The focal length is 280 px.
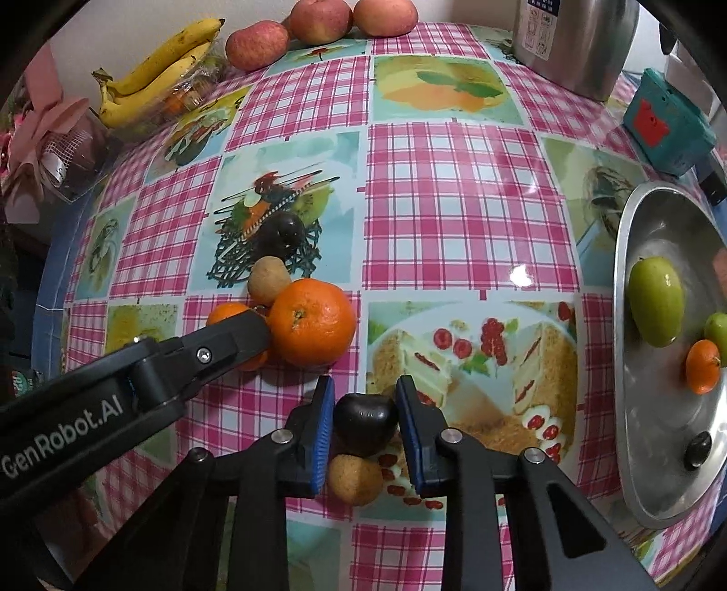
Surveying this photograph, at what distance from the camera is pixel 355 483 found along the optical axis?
0.103 meters

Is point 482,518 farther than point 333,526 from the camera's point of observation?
No

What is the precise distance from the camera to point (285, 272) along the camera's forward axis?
0.135 meters

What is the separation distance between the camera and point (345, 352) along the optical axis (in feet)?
0.408

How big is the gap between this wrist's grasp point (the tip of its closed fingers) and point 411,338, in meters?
0.033

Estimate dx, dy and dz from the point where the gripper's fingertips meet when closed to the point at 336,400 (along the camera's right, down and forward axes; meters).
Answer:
(-0.014, 0.007, 0.003)

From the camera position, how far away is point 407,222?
0.146 meters

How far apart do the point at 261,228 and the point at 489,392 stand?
0.145 metres

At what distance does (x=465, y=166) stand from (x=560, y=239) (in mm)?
72

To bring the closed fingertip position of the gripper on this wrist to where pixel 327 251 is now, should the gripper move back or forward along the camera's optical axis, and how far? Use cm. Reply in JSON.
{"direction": "forward", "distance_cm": 2.1}

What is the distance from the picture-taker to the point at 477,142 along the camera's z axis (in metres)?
0.149

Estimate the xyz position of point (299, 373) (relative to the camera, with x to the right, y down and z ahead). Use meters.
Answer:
(-0.033, 0.031, 0.139)

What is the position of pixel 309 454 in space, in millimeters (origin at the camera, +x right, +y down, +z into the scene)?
(-15, 40, 71)

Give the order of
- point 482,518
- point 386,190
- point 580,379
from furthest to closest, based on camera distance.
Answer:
point 386,190 > point 580,379 > point 482,518

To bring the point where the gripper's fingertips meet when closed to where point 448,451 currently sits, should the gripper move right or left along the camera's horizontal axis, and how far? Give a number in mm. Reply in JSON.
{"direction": "right", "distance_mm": 24}

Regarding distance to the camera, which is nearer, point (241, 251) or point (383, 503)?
point (383, 503)

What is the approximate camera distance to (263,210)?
0.166 m

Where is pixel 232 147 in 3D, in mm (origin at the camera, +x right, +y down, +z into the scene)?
(-109, -139, 187)

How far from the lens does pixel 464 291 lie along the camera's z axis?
132mm

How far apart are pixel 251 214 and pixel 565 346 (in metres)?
0.204

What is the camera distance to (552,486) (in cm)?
5.1

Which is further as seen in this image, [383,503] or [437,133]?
[437,133]

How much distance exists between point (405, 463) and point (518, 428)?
0.059 m

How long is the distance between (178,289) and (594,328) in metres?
0.265

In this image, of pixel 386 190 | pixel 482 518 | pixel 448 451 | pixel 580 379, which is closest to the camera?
pixel 482 518

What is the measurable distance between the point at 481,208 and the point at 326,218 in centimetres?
9.0

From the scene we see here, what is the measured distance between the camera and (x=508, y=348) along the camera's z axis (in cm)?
12.3
